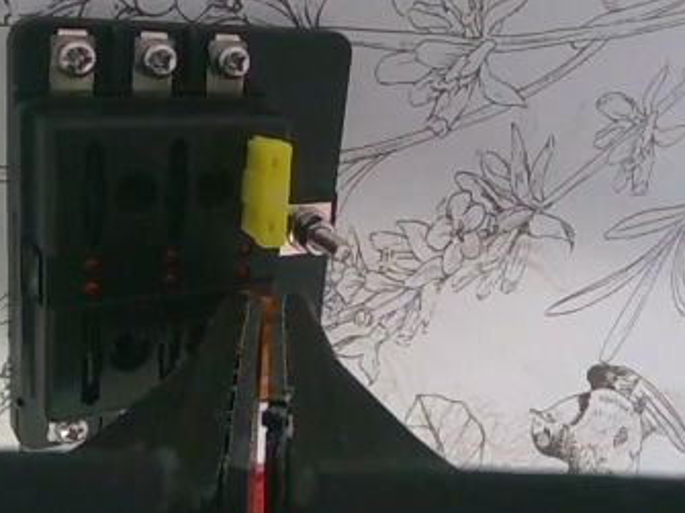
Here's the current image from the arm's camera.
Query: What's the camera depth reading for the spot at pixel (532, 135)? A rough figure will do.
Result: 217 mm
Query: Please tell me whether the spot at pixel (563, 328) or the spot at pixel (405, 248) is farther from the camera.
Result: The spot at pixel (563, 328)
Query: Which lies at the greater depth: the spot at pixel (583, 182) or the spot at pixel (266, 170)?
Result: The spot at pixel (583, 182)
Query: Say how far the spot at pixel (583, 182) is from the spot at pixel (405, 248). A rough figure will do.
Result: 64 mm
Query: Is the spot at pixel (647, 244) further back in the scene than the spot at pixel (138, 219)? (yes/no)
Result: Yes
